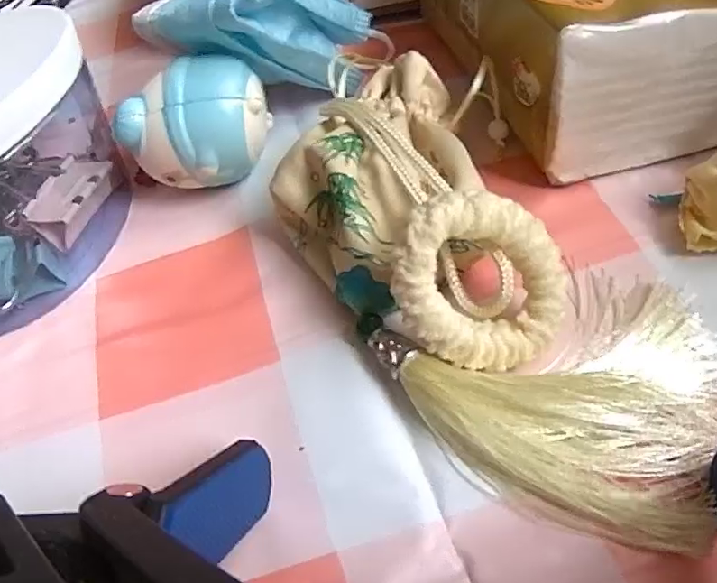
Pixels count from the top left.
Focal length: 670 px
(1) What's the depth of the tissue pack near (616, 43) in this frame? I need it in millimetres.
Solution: It's roughly 174 mm from the lens.
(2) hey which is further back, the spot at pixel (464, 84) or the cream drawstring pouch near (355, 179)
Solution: The spot at pixel (464, 84), I'd say.
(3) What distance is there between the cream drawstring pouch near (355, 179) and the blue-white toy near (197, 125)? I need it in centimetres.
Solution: About 6.0 cm.
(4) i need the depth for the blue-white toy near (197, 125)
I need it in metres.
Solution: About 0.204 m from the camera.
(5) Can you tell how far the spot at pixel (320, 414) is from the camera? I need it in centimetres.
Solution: 16.7 cm, roughly.
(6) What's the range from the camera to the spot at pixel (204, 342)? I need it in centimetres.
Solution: Looks like 18.9 cm.
